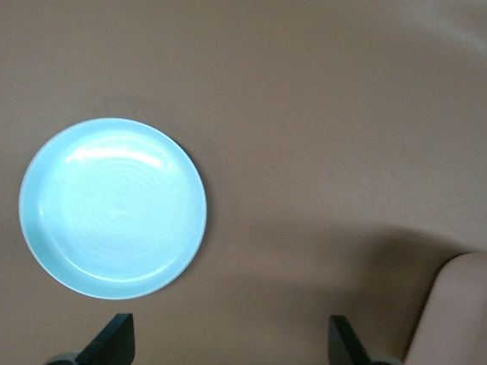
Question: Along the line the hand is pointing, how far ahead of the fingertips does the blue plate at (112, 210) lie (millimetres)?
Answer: 188

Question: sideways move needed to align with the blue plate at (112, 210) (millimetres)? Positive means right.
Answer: -137

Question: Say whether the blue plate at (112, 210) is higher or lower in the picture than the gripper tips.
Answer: higher

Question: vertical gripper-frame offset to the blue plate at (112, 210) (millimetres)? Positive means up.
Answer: 44

